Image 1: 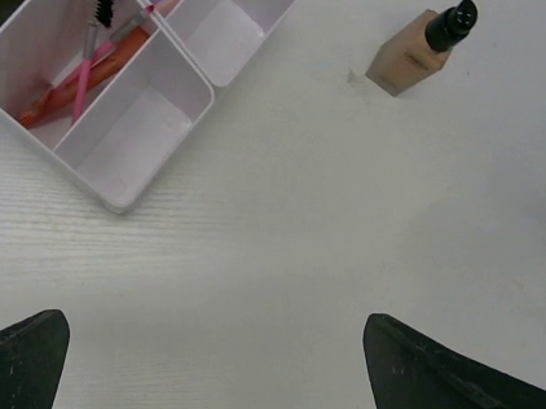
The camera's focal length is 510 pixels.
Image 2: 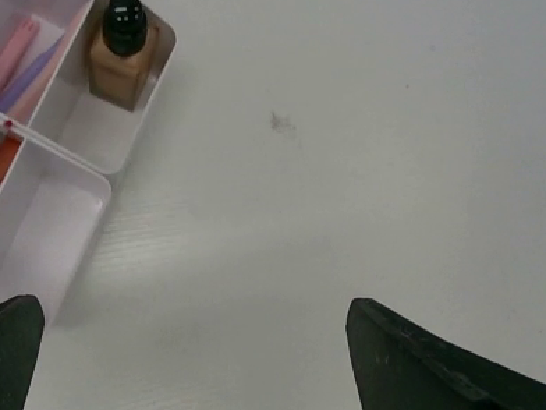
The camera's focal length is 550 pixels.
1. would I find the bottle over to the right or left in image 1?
right
